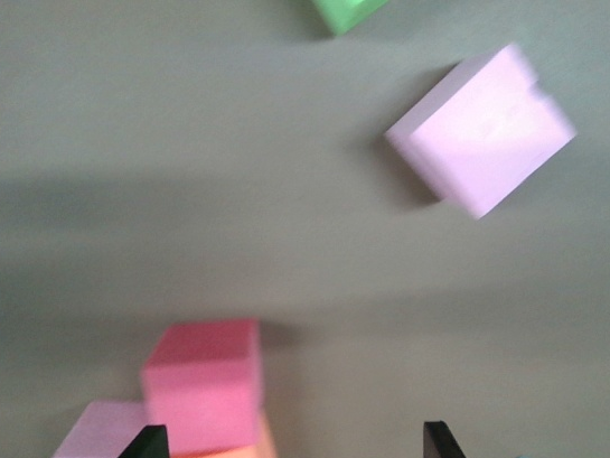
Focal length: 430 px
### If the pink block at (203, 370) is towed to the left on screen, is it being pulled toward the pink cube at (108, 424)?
yes

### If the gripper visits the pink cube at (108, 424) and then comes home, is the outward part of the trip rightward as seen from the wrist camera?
no

